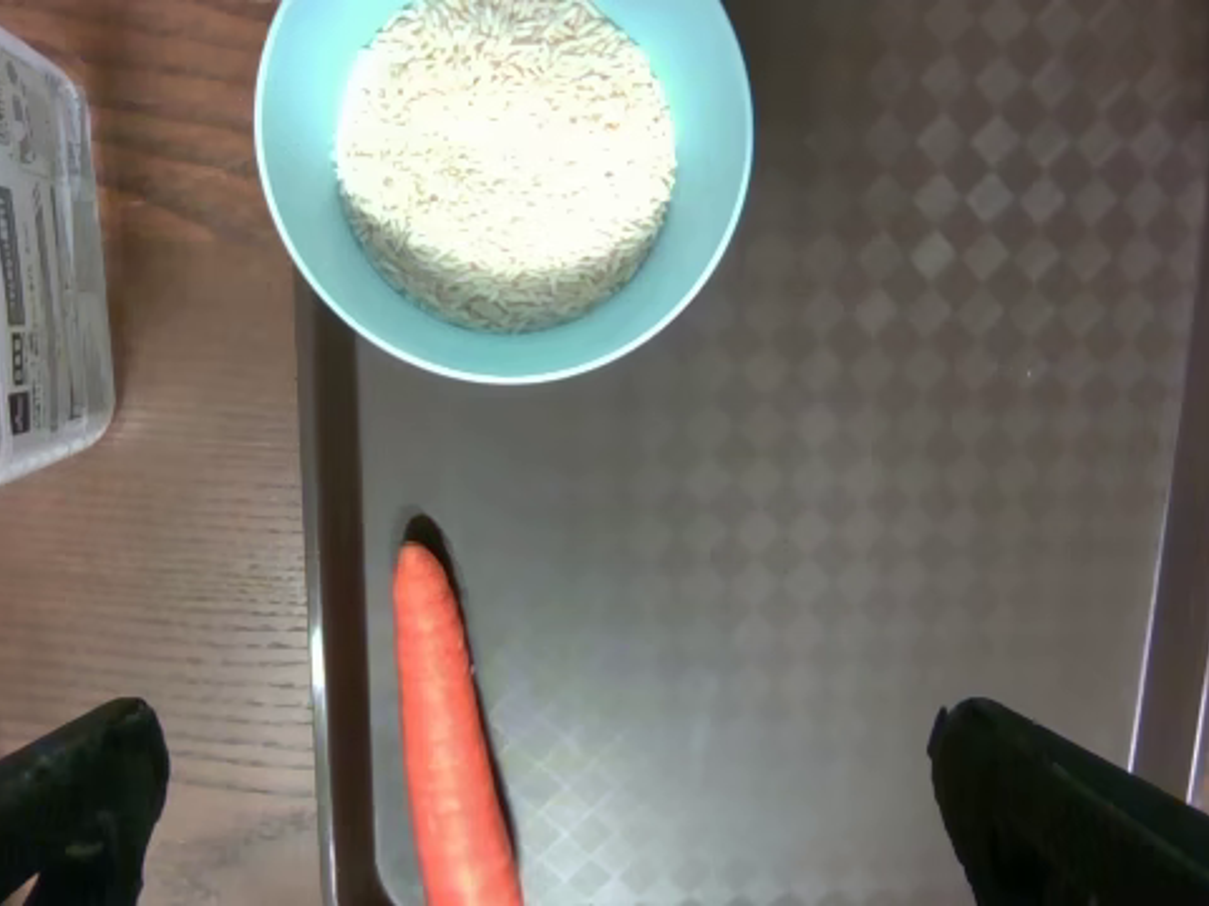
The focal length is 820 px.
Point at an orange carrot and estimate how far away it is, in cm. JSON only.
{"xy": [462, 839], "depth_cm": 25.0}
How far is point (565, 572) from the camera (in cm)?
26.5
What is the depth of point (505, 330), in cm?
23.7
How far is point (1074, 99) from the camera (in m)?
0.253
